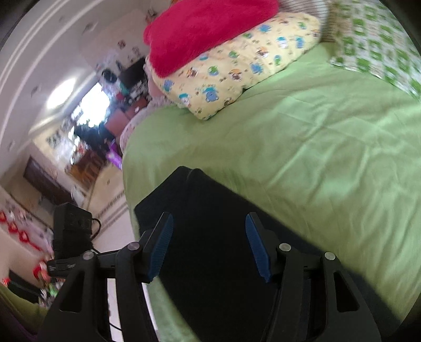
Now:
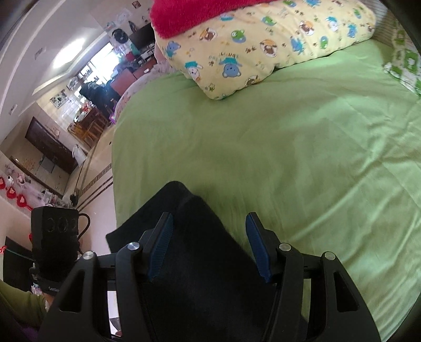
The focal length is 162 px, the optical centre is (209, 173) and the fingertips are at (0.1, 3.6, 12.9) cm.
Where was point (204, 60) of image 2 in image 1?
[192, 91]
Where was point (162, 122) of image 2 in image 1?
[165, 142]
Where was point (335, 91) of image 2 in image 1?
[288, 93]
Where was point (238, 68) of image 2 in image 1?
[216, 93]
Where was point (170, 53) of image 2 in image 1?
[167, 88]
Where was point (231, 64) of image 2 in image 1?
[211, 92]
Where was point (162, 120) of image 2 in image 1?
[165, 140]
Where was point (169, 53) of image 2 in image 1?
[166, 89]
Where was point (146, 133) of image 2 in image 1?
[153, 152]
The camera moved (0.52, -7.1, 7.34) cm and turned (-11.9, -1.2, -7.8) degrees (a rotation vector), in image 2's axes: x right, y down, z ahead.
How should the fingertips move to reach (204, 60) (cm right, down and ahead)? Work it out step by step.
Match in image 1: (192, 91)
Lens distortion: too large to triangulate
Estimated depth ≈ 20.3 cm
Right of the camera ≈ -0.7 cm
Down from the camera ≈ -17.2 cm
From the fingertips = (right, down, depth) - fingertips = (-0.7, -17.2, 20.3) - (0.1, 3.6, 12.9) = (-0.8, -20.8, 7.4) cm
Between the fingers? no
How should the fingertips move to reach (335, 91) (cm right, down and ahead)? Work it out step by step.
Match in image 1: (288, 93)
Lens distortion: too large to triangulate
Estimated depth ≈ 15.5 cm
Right of the camera ≈ 18.0 cm
Down from the camera ≈ -11.8 cm
From the fingertips = (right, down, depth) - fingertips = (18.0, -11.8, 15.5) - (0.1, 3.6, 12.9) = (17.9, -15.4, 2.6) cm
Between the fingers? no
